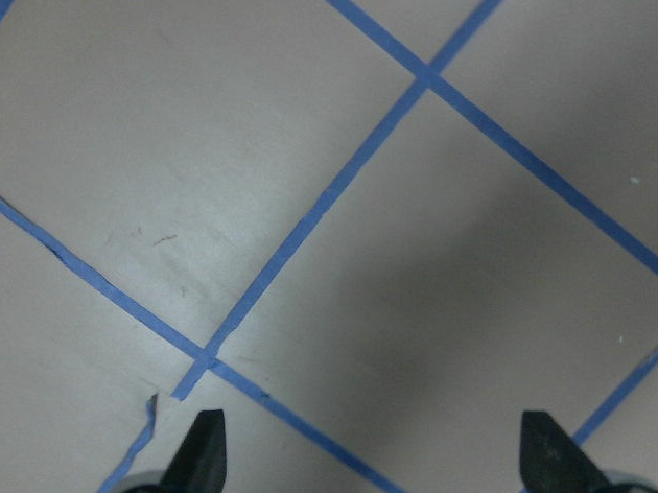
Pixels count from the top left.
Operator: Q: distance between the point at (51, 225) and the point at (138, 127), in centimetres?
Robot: 9.6
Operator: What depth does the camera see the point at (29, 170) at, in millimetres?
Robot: 344
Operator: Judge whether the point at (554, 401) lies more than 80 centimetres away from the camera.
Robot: Nope.
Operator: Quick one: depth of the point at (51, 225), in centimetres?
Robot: 35.0
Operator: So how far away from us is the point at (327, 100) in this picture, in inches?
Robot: 12.8
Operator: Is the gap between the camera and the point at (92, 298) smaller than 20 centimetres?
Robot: Nope.
